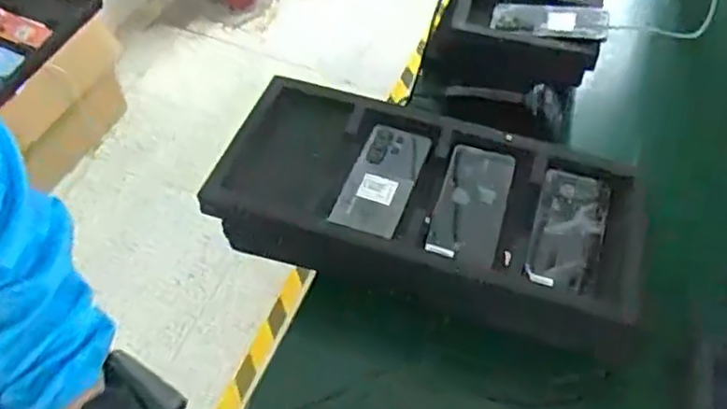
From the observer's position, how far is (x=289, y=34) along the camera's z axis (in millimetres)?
2231

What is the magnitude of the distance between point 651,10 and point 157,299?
51.77 inches

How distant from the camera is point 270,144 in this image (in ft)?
2.655

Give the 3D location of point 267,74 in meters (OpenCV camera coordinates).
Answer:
(-0.306, -0.416, 2.126)

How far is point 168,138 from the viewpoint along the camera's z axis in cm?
184.8

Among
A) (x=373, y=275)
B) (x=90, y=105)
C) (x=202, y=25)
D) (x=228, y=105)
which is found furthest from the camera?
(x=202, y=25)

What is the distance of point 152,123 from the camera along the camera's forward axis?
1834 mm

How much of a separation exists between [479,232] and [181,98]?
4.509 feet

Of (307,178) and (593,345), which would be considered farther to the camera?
(307,178)

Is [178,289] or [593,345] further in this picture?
[178,289]

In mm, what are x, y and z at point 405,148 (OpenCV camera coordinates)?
(51, -70, 822)

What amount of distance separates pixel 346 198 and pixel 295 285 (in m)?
0.936

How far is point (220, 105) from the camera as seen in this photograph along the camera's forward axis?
196.6 centimetres

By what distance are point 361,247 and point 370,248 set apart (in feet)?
0.035

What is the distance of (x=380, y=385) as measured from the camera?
2.449 ft

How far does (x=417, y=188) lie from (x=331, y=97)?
0.579 feet

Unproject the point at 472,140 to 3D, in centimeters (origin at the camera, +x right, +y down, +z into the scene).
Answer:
(13.6, -8.0, 83.1)

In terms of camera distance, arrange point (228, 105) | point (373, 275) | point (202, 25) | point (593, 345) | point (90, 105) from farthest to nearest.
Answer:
point (202, 25)
point (228, 105)
point (90, 105)
point (373, 275)
point (593, 345)

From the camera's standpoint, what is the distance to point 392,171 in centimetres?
80.6

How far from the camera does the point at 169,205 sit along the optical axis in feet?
5.844

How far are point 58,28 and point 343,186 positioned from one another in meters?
1.105

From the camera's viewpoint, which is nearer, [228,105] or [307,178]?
[307,178]

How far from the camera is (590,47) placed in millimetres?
999
